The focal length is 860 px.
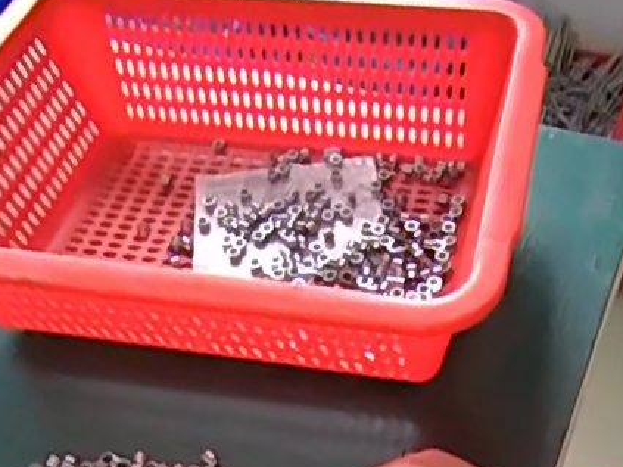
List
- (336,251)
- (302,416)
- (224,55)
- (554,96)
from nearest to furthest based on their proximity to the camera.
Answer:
(302,416)
(336,251)
(224,55)
(554,96)

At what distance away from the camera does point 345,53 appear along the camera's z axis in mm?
518

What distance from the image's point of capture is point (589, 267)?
0.464 metres

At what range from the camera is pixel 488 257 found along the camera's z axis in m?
0.351

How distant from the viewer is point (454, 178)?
0.519 metres

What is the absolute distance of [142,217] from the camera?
0.534 meters

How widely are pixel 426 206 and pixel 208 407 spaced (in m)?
0.172

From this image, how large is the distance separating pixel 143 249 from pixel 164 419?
11.8 cm

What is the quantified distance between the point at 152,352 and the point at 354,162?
17.6cm

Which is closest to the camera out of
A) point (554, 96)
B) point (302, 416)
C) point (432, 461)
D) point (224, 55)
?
point (432, 461)

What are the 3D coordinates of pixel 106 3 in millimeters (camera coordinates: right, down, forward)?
(-121, -136, 547)

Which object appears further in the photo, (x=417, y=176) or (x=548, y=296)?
(x=417, y=176)

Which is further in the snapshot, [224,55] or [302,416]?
[224,55]

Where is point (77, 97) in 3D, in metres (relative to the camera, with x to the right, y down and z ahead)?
(-0.144, -0.083, 0.564)

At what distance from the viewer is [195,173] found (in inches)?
21.65

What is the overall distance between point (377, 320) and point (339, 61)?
0.234 metres

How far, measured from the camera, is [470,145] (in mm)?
523

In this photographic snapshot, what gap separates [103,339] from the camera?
46.0cm

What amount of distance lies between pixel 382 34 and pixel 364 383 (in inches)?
8.05

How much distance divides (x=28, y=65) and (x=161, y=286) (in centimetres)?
23.1

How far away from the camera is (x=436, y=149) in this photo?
52.8 cm

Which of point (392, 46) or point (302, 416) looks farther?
point (392, 46)

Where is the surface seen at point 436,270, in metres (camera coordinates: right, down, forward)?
(0.068, 0.020, 0.462)
